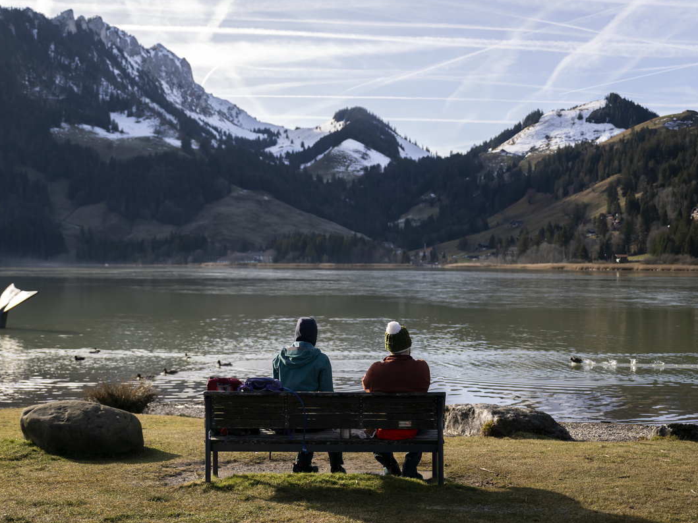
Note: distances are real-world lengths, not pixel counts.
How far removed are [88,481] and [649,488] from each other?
7935 mm

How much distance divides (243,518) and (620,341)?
124 ft

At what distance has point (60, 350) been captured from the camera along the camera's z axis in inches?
1397

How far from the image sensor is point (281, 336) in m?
43.3

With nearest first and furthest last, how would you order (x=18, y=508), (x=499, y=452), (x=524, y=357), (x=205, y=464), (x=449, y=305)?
(x=18, y=508) < (x=205, y=464) < (x=499, y=452) < (x=524, y=357) < (x=449, y=305)

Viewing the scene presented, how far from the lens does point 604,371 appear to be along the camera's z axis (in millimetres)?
30517

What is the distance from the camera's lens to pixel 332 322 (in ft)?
169

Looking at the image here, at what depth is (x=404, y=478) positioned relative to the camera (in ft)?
32.2

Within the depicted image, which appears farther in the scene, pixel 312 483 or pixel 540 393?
pixel 540 393

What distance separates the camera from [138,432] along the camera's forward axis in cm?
1178

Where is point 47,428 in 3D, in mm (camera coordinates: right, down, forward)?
(-5170, 2866, 11346)

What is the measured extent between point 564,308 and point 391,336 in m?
58.3

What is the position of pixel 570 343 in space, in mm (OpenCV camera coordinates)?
(13057, 4855, 40533)

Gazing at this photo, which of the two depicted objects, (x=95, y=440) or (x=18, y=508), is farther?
(x=95, y=440)

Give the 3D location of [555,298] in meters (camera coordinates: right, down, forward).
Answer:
(23.96, 4.26, 79.49)

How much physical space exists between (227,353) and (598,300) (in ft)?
168

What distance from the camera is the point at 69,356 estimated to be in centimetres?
3323

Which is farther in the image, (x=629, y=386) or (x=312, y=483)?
(x=629, y=386)

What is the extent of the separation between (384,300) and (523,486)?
67103 millimetres

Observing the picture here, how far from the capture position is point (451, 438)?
565 inches

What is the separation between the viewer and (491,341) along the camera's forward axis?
135 feet

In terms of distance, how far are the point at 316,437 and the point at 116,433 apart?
401 centimetres

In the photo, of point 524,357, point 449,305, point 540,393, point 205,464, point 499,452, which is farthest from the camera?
point 449,305
